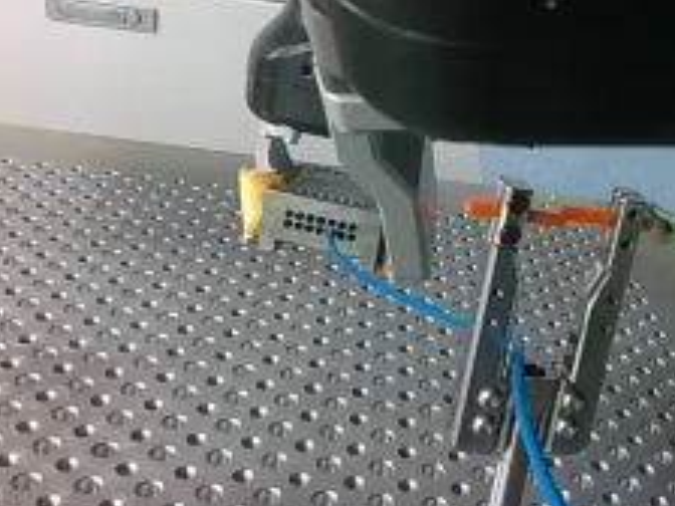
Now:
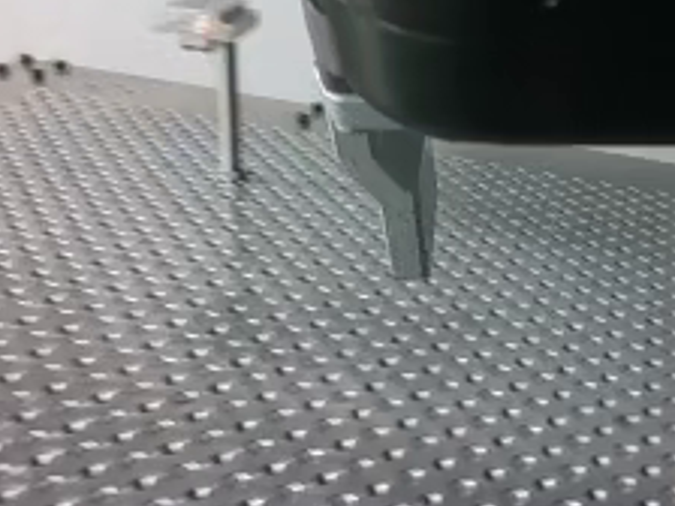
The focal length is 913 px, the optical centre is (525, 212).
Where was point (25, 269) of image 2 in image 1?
out of view
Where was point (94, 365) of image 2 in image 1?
out of view
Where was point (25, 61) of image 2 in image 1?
out of view
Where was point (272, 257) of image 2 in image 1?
out of view
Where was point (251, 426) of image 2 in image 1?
out of view
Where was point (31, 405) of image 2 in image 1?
out of view
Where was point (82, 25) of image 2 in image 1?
out of view
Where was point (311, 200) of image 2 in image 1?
out of view
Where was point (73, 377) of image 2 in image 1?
out of view
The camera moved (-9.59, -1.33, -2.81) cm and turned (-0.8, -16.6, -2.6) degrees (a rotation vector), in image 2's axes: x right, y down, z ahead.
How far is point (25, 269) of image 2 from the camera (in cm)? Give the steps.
Match in image 1: out of view, so can't triangulate
Estimated depth ≈ 45.1 cm
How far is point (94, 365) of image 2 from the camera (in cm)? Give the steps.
Match in image 1: out of view, so can't triangulate
Estimated depth ≈ 38.7 cm
